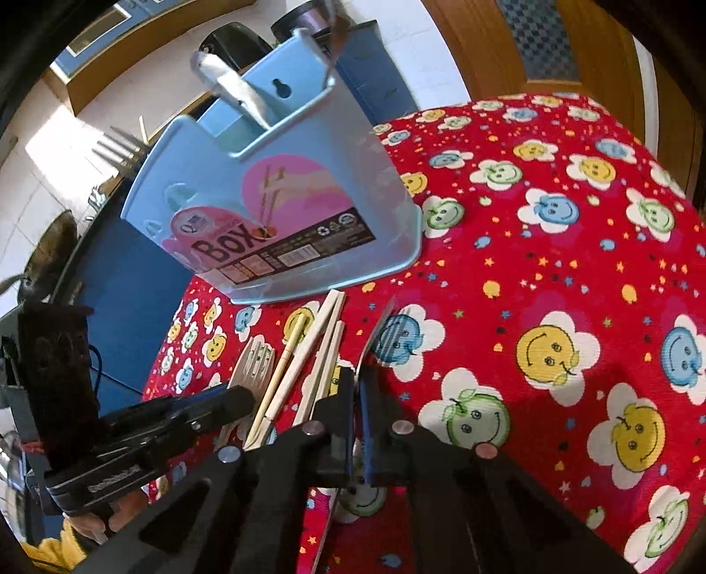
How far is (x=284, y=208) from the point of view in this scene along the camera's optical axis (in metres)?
0.127

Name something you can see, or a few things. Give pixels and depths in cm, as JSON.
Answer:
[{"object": "steel fork", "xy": [374, 339], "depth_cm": 14.1}]

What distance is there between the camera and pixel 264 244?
0.151m

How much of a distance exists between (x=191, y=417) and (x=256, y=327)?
0.096 metres

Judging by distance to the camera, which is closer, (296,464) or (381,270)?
(296,464)

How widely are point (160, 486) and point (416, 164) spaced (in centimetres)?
39.1

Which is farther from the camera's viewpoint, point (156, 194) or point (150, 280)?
point (150, 280)

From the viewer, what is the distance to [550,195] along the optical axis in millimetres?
124

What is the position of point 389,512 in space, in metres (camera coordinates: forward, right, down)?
(0.089, 0.015, 0.086)

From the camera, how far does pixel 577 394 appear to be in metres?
0.075

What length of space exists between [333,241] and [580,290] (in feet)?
0.429

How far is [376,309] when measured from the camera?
5.99 inches

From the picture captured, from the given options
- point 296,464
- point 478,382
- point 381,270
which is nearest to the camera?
point 296,464

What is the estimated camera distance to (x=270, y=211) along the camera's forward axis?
0.129m

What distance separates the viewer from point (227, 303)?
10.00 inches

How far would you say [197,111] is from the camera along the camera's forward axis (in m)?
0.455

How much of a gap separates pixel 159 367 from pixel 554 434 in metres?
0.405

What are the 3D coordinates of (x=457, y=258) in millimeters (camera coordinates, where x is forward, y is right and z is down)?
(141, 57, -27)
